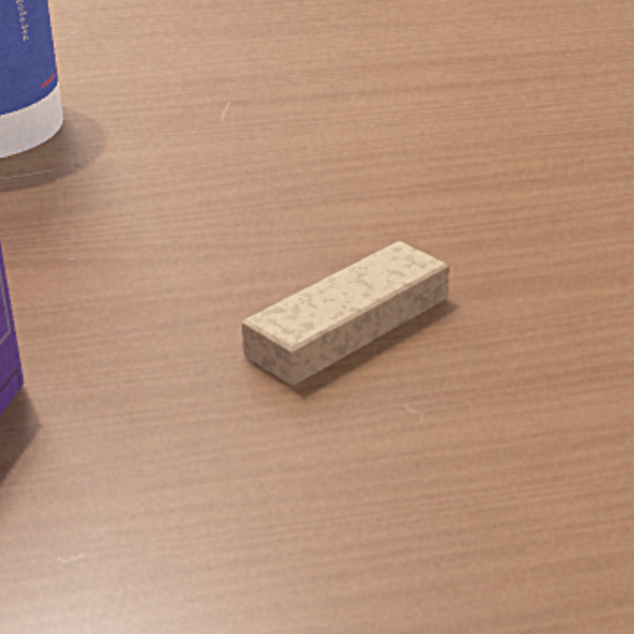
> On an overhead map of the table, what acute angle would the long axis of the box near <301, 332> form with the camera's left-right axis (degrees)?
43
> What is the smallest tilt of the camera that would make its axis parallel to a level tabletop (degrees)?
33
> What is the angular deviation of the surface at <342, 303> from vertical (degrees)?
90
